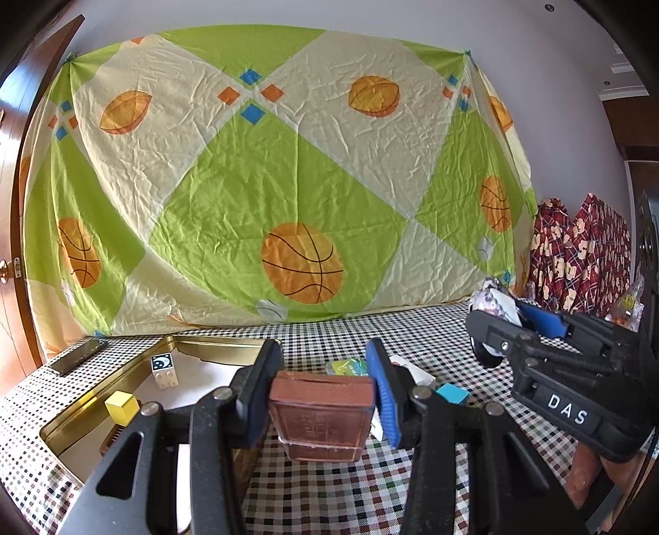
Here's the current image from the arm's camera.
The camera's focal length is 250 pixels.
Q1. For this image, determine the depth of the flat copper-brown box at column 321, row 415. Measure in m.
A1. Approximately 0.088 m.

Q2. i need the depth for the green packet at column 349, row 365
Measure in m.
A2. I'd say 0.308 m.

Q3. Estimate the distance between the camera and the basketball-print sheet at column 287, row 184. Measure in m.
A3. The depth is 0.443 m.

Q4. What's the camera's distance to the dark sticker at column 161, row 361 (m)?
A4. I'd estimate 0.280 m.

Q5. Please verify whether the lens is less than 0.4 m from the blue brick at column 452, row 393.
A5. Yes.

Q6. How far does the camera sit from the gold tin at column 223, row 347 (m)?
A6. That's 0.345 m.

Q7. How much distance lies between the flat copper-brown box at column 321, row 415 and the green packet at column 349, row 365, point to point (m)?
A7. It comes to 0.230 m.

